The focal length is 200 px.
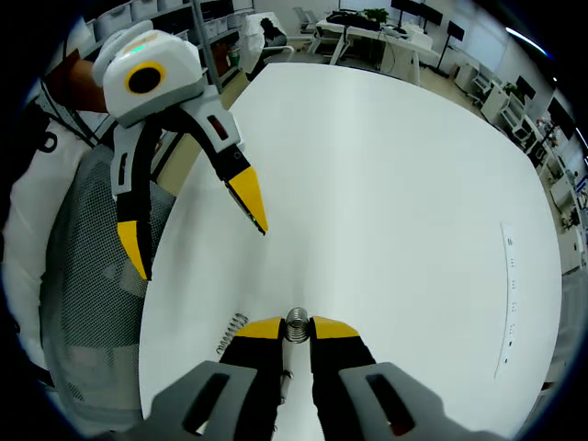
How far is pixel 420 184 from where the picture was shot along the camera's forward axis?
0.816ft

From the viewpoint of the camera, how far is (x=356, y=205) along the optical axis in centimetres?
23.7

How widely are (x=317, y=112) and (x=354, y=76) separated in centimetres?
24.0

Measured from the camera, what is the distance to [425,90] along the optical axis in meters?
0.391

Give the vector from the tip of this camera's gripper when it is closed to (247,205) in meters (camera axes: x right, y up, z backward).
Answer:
(-0.039, 0.078, -0.008)

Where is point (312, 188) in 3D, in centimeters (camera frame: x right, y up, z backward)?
(2.0, 5.0, -24.8)

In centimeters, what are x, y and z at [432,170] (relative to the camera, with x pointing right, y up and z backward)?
(22.8, 9.7, -26.0)

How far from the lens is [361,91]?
356 millimetres

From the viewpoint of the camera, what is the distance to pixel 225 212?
23.9cm

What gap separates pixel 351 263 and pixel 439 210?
165mm

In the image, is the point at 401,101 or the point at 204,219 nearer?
the point at 204,219

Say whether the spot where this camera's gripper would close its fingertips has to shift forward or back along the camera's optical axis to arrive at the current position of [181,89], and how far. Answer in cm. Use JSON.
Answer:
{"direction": "back", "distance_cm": 3.0}

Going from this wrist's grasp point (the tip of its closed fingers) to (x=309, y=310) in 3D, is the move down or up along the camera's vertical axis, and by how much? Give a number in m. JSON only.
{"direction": "down", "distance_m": 0.026}

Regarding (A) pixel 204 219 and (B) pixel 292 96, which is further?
(B) pixel 292 96

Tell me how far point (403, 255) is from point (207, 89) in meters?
0.269

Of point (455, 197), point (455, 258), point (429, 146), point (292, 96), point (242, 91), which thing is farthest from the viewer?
point (242, 91)

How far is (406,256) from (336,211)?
0.104 meters

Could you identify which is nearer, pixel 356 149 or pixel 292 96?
pixel 356 149

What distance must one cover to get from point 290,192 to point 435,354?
0.287m

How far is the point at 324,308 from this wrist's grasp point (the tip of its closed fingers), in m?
0.074

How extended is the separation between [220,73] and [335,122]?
224.2 cm

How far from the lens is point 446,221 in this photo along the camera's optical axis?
0.733 feet

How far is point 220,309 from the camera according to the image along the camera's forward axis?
0.192 m

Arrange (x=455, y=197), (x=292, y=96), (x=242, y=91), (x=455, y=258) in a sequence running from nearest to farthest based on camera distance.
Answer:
(x=455, y=258) < (x=455, y=197) < (x=292, y=96) < (x=242, y=91)

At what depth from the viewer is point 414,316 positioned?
0.588 ft

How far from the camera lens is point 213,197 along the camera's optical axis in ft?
0.818

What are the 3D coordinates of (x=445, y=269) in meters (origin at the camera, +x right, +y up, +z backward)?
(0.195, -0.055, -0.197)
